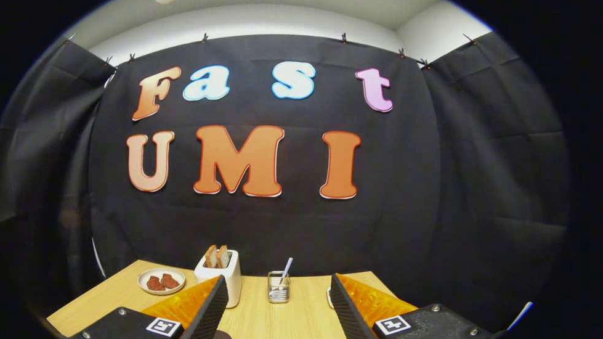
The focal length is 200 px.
Work out whether point <253, 276> or the toaster located at <233, 280> is the more distant one. Answer: point <253, 276>
Please report the distance between the lens and the plate located at <161, 281>. Answer in inches. Just the number. Answer: 19.8
Is point <207, 201> less than 45 in out from the lens? Answer: Yes
What depth would a depth sensor at the camera report for point <206, 127> (inches)? Just the number. Answer: 29.8
How long would a straight line from point <207, 201> to the toaster located at <233, 280> be (inches)? Just the number. Answer: 15.2
What distance separates point <253, 276> from the plate located at <161, 281> (inches)? Just the number. Answer: 15.3
